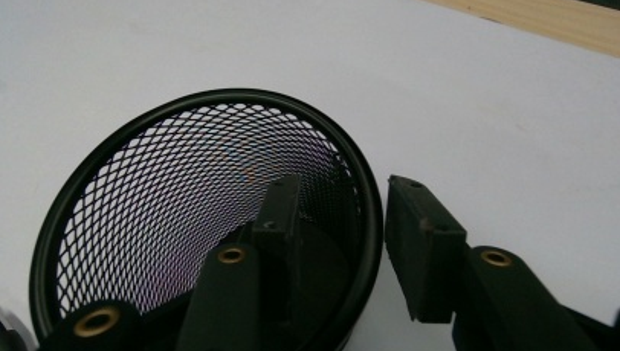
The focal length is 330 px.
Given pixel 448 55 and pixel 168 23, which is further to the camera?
pixel 168 23

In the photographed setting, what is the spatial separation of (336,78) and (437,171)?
0.331ft

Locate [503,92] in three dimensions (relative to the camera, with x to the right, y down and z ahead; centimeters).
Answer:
(13.3, -5.7, 22.6)

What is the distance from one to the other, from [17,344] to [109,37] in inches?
9.77

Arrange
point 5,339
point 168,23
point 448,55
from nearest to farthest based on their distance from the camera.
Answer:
1. point 5,339
2. point 448,55
3. point 168,23

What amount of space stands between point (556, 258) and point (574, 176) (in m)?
0.06

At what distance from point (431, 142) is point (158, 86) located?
8.13 inches

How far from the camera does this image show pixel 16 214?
20.9 cm

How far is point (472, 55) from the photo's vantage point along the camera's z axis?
246mm

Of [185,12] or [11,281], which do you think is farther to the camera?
[185,12]

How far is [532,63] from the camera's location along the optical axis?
0.24 meters

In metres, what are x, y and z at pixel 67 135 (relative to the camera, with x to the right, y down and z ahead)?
(-0.175, -0.029, 0.239)

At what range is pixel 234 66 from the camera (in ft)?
0.86

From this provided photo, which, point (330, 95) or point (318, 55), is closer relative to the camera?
point (330, 95)

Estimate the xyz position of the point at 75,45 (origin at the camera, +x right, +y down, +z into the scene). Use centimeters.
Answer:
(-20.8, -11.6, 29.3)

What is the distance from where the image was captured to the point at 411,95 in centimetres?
23.2

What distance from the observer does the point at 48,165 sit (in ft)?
0.74

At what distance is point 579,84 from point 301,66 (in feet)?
0.64

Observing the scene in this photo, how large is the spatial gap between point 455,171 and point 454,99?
5.8 cm

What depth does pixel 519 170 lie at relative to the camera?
0.20 meters

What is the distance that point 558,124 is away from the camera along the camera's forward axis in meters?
0.21

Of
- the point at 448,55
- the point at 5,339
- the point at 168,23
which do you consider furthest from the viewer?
the point at 168,23

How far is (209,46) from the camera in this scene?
0.28 metres
